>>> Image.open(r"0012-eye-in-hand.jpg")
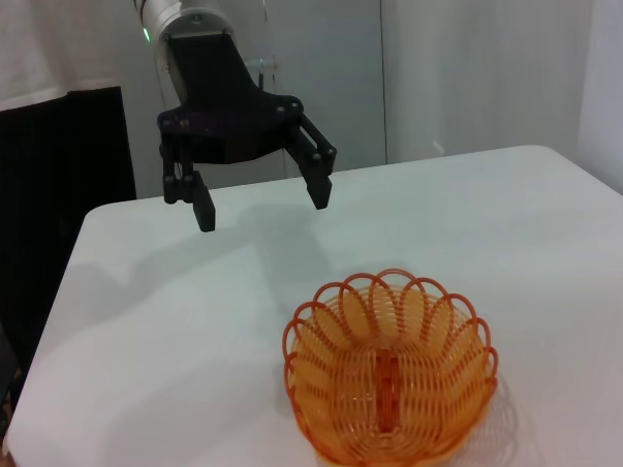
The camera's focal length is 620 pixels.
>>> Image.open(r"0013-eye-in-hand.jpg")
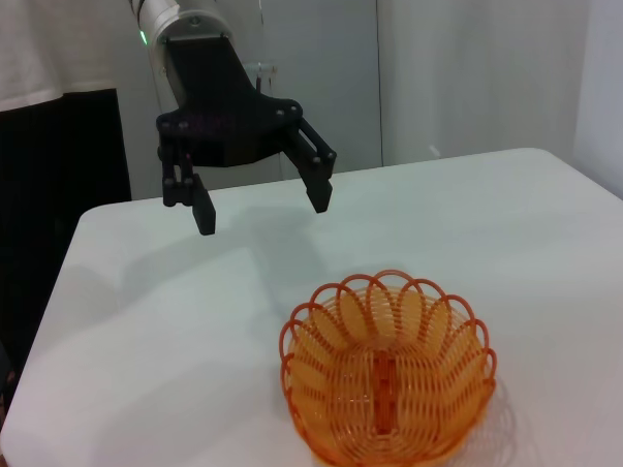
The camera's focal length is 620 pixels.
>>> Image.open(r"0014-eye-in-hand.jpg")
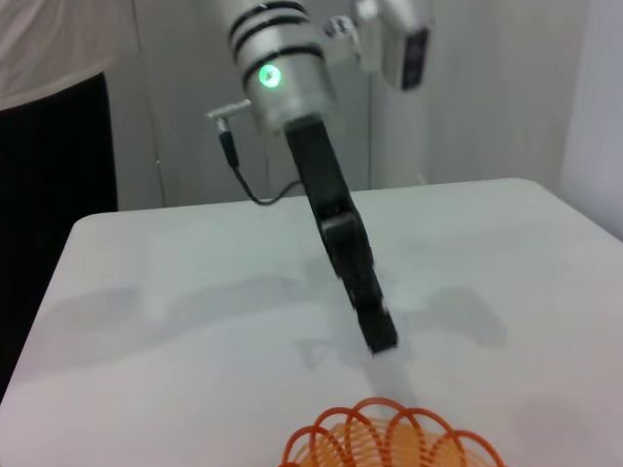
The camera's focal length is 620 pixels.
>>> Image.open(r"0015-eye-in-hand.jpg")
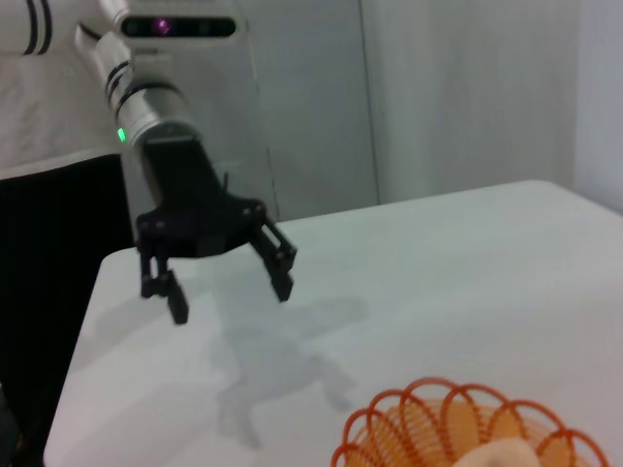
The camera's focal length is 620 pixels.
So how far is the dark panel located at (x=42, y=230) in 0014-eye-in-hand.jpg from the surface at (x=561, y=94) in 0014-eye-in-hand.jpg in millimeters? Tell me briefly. 1092mm or so.
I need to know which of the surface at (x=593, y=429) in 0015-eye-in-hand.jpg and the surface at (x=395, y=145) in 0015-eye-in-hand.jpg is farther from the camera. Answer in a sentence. The surface at (x=395, y=145) in 0015-eye-in-hand.jpg is farther.
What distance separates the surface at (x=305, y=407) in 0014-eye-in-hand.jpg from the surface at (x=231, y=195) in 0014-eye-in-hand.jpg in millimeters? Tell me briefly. 1950mm
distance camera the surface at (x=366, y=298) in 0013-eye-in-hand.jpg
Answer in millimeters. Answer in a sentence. I'd say 494mm.
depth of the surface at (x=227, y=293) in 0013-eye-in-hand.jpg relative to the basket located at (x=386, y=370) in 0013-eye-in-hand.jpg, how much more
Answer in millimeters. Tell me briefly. About 123mm further away.
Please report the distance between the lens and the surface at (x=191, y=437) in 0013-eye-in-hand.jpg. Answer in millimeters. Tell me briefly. Depth: 431mm.
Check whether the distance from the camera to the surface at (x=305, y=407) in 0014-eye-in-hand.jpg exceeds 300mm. yes
